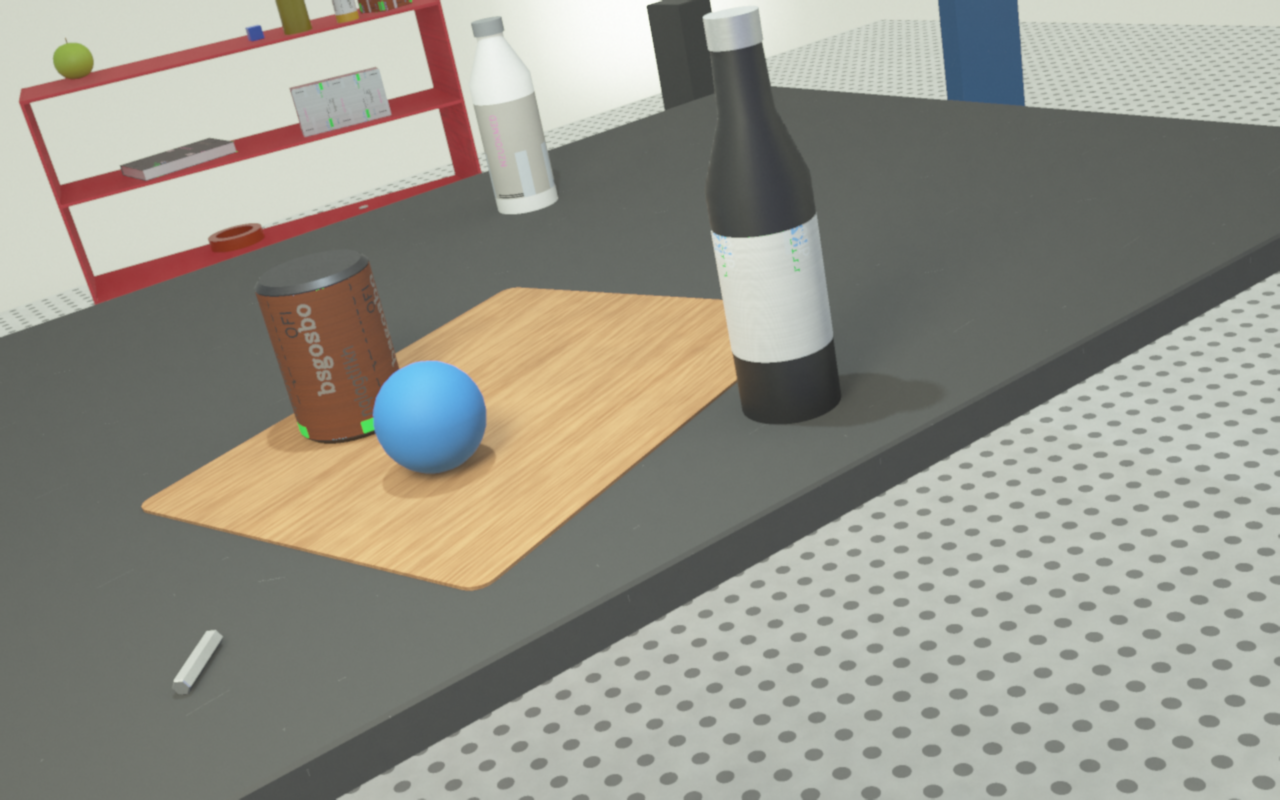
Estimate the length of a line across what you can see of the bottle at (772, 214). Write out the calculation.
Physical size ≈ 5.9 cm
Edge pixels: (710, 223), (815, 208)
Size in the image = √((815 - 710)² + (223 - 208)²) = 106 px
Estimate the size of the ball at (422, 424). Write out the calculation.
Physical size ≈ 6.5 cm
Edge pixels: (390, 457), (469, 378)
Size in the image = √((469 - 390)² + (457 - 378)²) = 112 px
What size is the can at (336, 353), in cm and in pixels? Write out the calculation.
Physical size ≈ 12.3 cm
Edge pixels: (305, 256), (363, 437)
Size in the image = √((363 - 305)² + (437 - 256)²) = 190 px
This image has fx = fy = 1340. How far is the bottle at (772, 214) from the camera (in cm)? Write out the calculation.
Distance = focal length × physical size / size in the image = 1340 × 5.9 / 106 = 74.6 cm
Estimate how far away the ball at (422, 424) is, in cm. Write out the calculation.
Distance = focal length × physical size / size in the image = 1340 × 6.5 / 112 = 77.8 cm
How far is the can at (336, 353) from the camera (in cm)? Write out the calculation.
Distance = focal length × physical size / size in the image = 1340 × 12.3 / 190 = 86.7 cm
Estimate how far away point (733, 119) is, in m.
0.721
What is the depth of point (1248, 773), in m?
1.668
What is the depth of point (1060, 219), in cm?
100.7
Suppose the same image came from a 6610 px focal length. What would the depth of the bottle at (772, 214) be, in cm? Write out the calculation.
Distance = focal length × physical size / size in the image = 6610 × 5.9 / 106 = 367.9 cm
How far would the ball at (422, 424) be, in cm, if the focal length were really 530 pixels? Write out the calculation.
Distance = focal length × physical size / size in the image = 530 × 6.5 / 112 = 30.8 cm
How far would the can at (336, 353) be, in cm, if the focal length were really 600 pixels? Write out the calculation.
Distance = focal length × physical size / size in the image = 600 × 12.3 / 190 = 38.8 cm
